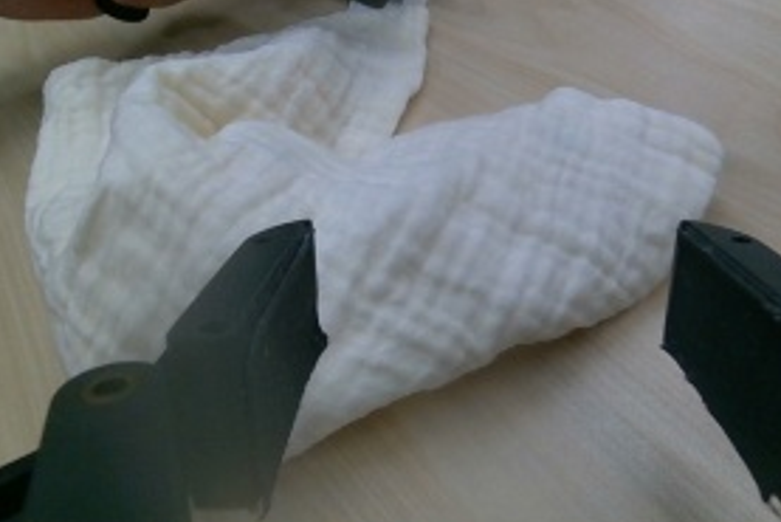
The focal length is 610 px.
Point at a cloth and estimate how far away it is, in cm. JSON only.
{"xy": [407, 213], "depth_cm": 14.4}
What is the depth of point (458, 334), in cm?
14.5
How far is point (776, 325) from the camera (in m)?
0.072
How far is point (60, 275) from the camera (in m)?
0.151
